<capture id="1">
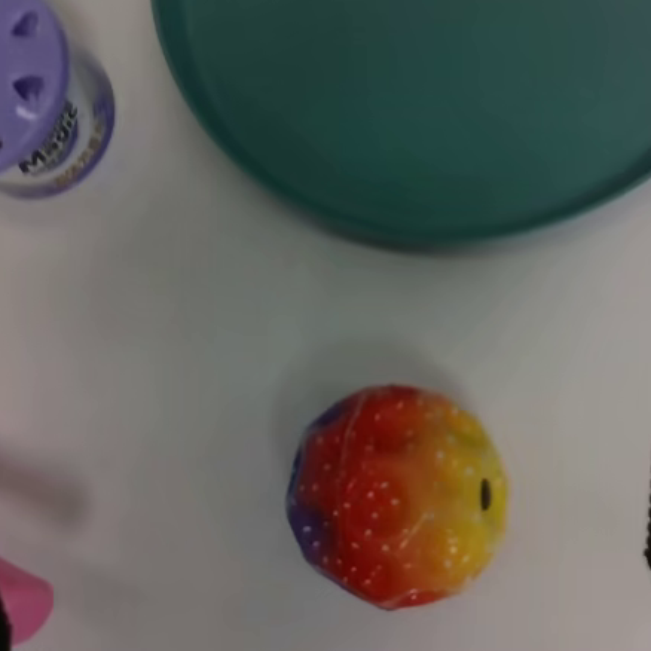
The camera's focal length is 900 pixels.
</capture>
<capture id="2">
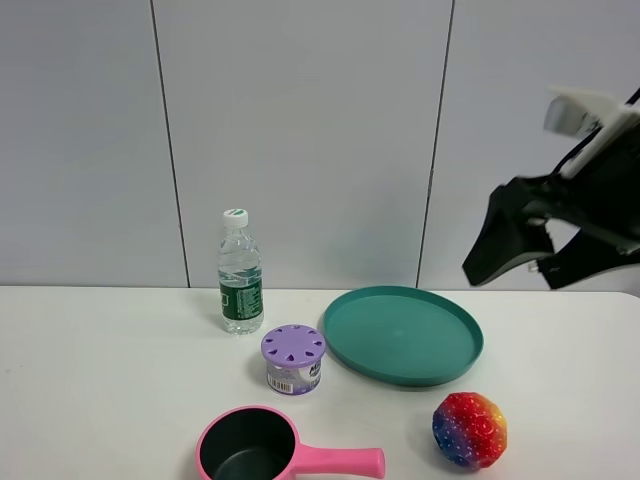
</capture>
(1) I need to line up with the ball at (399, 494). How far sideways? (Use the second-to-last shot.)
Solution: 1.7 cm to the right.
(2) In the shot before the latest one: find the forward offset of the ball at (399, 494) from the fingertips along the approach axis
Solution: 11.8 cm.
